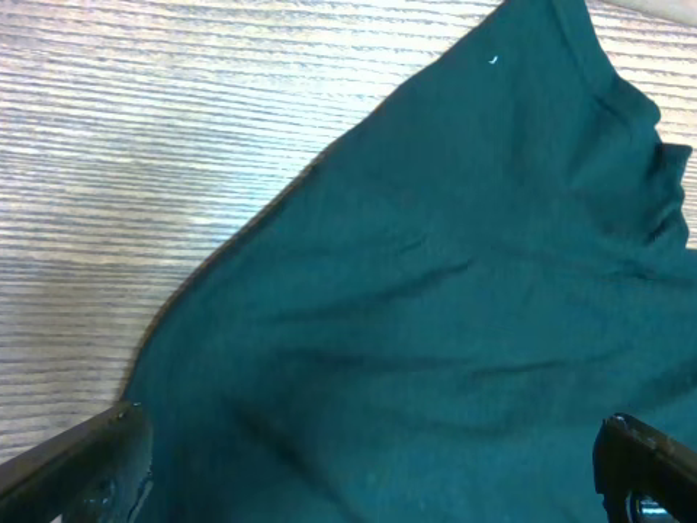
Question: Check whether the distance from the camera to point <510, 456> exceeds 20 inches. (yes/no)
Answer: no

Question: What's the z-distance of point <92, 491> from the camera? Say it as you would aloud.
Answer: three inches

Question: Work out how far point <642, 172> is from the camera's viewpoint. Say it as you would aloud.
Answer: ten inches

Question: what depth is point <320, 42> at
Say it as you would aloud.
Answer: nine inches

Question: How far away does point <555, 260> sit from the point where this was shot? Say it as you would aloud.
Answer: nine inches

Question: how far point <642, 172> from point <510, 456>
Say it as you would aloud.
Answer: seven inches

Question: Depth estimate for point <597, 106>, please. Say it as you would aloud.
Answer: ten inches

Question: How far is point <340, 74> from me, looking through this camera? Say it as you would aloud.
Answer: nine inches

